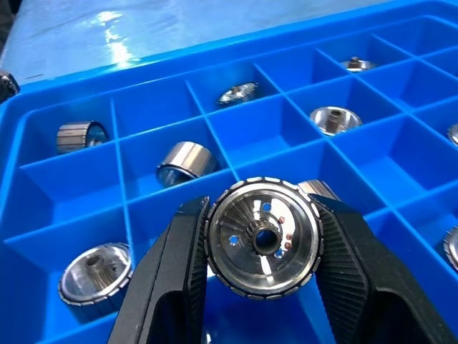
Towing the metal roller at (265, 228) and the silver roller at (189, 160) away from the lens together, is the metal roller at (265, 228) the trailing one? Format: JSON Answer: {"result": "yes"}
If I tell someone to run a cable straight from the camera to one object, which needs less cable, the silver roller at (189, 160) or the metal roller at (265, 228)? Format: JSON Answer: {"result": "the metal roller"}
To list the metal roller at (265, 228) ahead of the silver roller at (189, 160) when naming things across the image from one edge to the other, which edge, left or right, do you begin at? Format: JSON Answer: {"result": "right"}
